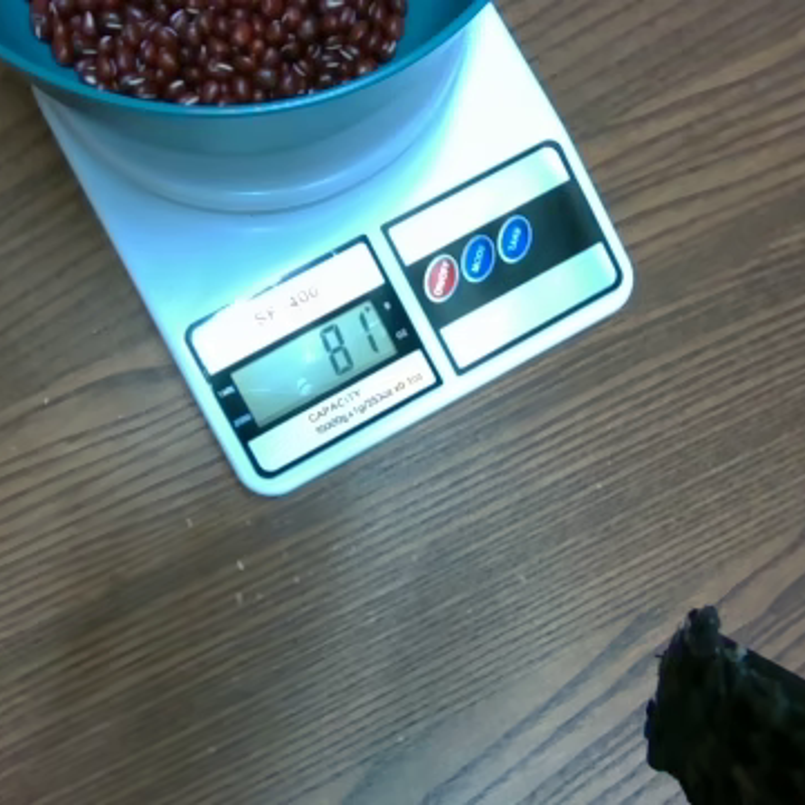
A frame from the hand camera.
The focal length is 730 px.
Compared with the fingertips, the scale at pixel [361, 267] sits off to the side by 12 millimetres to the right.
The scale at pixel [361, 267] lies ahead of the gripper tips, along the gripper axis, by 161 millimetres.
